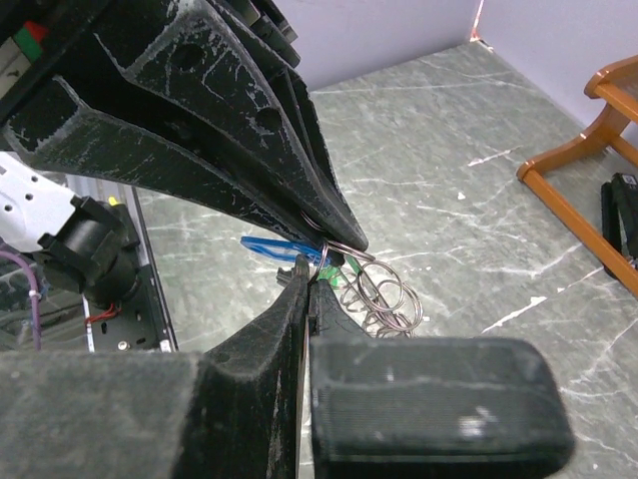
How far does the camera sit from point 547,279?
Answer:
Around 497 mm.
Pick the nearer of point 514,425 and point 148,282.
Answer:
Should be point 514,425.
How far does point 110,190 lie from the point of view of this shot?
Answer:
Close to 602 mm.
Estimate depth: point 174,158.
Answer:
Close to 110 mm.
